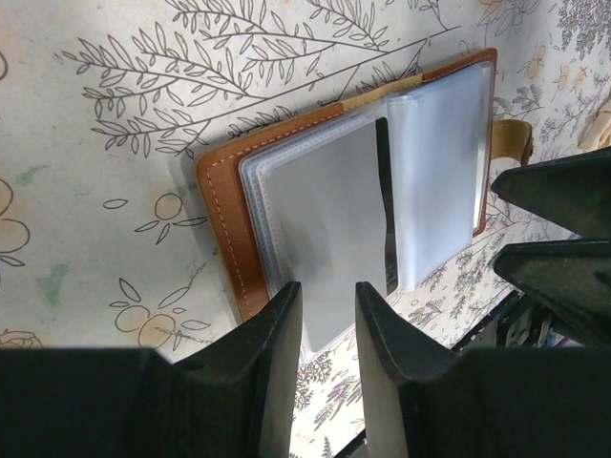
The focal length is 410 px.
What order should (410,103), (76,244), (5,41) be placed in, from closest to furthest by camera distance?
(5,41) < (76,244) < (410,103)

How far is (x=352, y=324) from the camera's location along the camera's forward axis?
18.6 cm

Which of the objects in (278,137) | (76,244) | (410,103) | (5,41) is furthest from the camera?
(410,103)

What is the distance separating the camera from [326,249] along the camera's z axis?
0.513 ft

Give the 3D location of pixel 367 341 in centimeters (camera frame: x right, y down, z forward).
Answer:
(1.6, 2.8, 10.2)

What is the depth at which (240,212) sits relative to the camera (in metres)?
0.131

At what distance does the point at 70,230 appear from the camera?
110mm

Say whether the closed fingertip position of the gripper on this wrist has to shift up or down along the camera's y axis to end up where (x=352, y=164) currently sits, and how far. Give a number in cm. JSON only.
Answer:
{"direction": "up", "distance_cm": 4.4}

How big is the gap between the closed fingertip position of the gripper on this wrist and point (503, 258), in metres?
0.067

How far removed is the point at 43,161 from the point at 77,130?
0.036ft

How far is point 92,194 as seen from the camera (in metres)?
0.111

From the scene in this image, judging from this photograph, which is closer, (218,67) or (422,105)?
(218,67)

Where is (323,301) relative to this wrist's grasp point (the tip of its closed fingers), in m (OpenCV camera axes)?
(-0.001, 0.009, 0.017)

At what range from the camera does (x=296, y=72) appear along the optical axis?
0.136 m

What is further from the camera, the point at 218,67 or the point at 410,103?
the point at 410,103

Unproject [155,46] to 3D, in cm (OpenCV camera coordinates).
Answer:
(-3.9, -4.7, 10.9)

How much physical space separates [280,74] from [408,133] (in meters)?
0.056

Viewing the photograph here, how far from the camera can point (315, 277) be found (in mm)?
157

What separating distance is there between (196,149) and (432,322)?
0.622 ft

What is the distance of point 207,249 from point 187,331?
0.099 feet

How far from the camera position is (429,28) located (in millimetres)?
167

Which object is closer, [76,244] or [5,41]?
[5,41]

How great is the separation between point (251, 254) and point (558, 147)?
264mm

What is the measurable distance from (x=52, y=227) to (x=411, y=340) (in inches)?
3.64

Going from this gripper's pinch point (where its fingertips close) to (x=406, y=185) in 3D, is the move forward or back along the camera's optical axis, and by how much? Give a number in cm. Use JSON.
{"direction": "forward", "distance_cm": 2.1}

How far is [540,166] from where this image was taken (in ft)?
0.577

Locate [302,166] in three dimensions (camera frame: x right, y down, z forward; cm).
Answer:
(-0.1, -2.1, 13.7)
